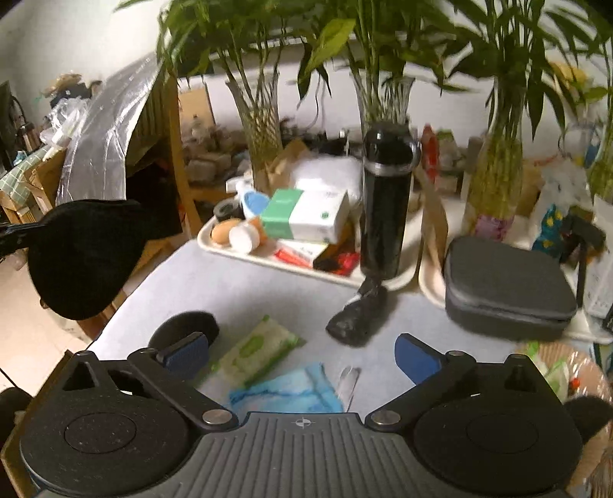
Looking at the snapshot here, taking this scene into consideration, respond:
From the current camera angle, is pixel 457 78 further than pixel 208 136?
No

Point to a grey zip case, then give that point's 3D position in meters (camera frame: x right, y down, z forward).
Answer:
[506,287], at (0.267, 0.028, 0.310)

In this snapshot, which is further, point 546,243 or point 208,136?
point 208,136

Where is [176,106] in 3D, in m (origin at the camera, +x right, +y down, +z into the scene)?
(-0.358, -0.452, 0.663)

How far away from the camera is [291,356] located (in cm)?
37.7

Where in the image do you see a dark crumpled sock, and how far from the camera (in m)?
[358, 314], 0.377 m

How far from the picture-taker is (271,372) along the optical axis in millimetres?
362

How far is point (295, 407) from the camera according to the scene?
12.26 inches

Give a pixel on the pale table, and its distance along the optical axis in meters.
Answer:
(238, 291), 0.473 meters

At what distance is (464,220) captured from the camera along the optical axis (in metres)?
0.502

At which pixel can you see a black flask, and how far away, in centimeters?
[387,199], 35.4 centimeters

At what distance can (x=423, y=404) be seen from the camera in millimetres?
60

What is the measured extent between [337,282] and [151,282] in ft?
1.189

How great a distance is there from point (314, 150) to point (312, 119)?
0.365 m

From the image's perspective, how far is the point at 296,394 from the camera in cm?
32.3

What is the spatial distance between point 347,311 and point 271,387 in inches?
5.58

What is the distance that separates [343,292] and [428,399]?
0.384m

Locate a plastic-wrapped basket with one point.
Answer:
(567, 368)

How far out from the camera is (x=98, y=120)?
0.630 meters

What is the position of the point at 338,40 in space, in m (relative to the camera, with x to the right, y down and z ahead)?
(0.043, -0.278, 0.272)

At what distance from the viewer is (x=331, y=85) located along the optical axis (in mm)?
913

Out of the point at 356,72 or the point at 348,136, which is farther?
the point at 348,136

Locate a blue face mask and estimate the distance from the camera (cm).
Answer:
(286, 391), 32.8 cm
